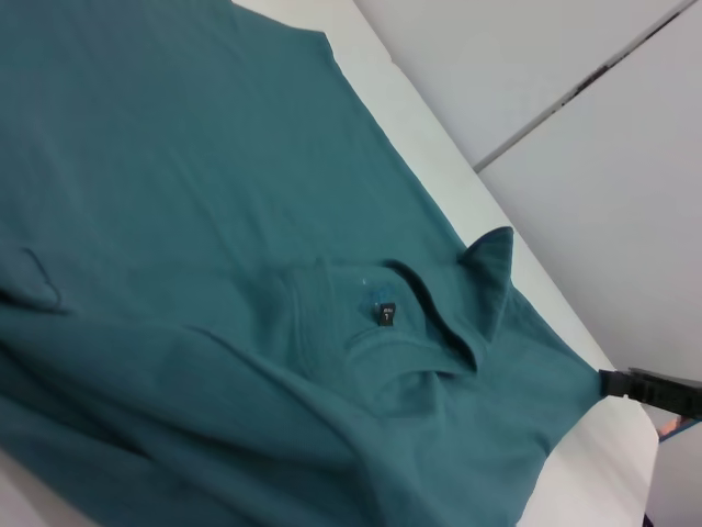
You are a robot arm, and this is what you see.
what depth is the spot at x=573, y=463 at
Report lengths in millimetres. Just the number. Answer: 538
what depth is the spot at x=593, y=459 at
Report lengths in millimetres. Just the number. Answer: 577
what depth is the spot at x=686, y=210 at
Report lengths in millimetres. Just the number. Answer: 805
